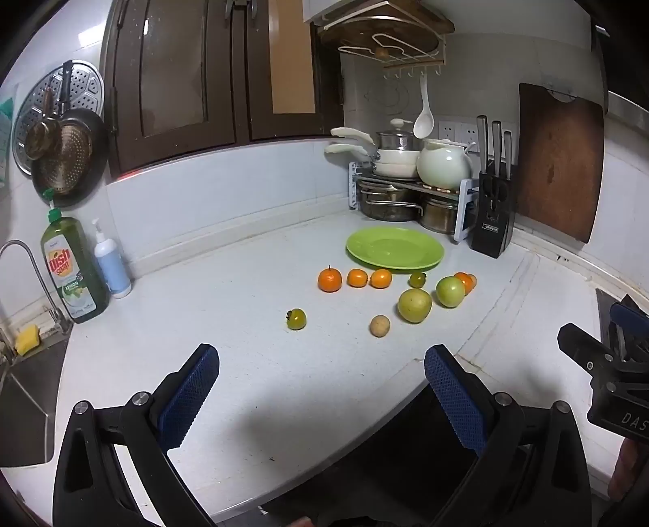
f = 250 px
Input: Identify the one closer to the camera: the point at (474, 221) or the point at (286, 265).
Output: point at (286, 265)
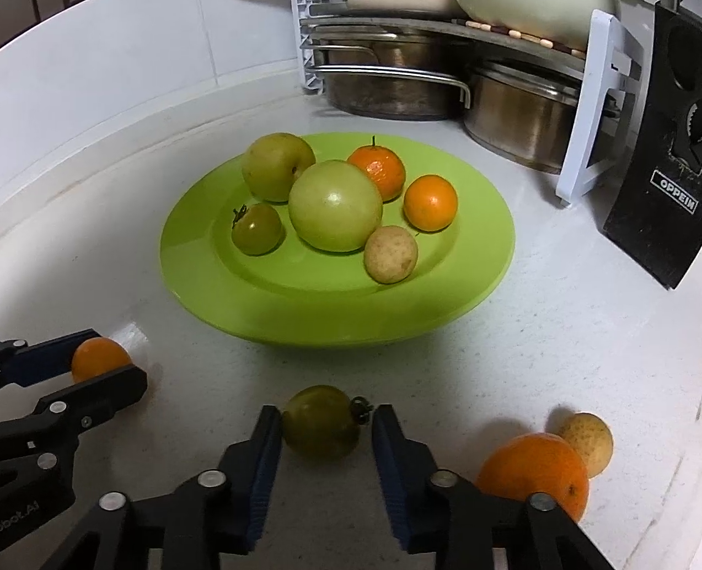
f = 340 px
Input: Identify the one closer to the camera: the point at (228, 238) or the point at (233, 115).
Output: point at (228, 238)
